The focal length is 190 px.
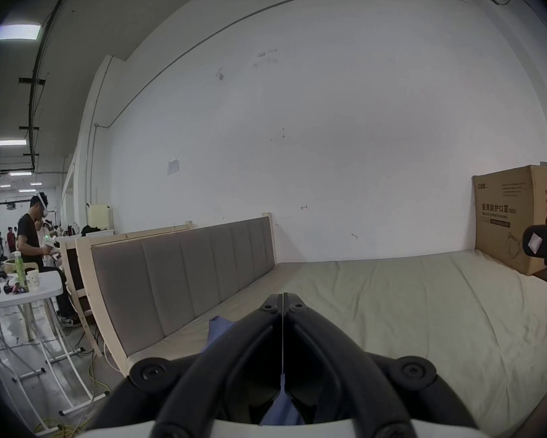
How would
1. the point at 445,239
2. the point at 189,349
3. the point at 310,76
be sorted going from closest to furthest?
the point at 189,349 → the point at 445,239 → the point at 310,76

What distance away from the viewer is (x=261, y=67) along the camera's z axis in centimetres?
134.2

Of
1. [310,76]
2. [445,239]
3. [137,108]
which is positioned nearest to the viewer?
[445,239]

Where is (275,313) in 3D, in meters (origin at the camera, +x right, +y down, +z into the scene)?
(0.001, 0.048, 0.088)

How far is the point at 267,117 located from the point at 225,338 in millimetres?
1550

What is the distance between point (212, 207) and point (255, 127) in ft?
2.576

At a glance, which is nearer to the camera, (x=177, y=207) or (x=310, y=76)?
(x=310, y=76)

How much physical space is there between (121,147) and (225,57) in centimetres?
239.8

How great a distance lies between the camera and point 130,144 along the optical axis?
2297 millimetres

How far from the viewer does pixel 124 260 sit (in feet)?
1.441

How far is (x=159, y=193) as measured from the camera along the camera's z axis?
1.982 m

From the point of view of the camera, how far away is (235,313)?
698 millimetres

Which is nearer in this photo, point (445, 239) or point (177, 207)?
point (445, 239)

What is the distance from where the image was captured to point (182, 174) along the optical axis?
5.859ft

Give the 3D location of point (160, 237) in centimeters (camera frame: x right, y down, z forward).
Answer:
(-38.8, 6.3, 57.7)

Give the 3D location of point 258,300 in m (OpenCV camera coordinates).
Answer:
(-0.071, 0.365, 0.795)

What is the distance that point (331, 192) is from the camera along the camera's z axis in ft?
4.018

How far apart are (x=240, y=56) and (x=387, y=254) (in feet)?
7.143

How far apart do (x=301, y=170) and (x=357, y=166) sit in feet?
1.260

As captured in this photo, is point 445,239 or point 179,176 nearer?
point 445,239

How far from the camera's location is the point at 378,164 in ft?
3.536

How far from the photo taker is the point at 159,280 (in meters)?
0.544

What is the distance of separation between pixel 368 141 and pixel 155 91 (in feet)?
9.344
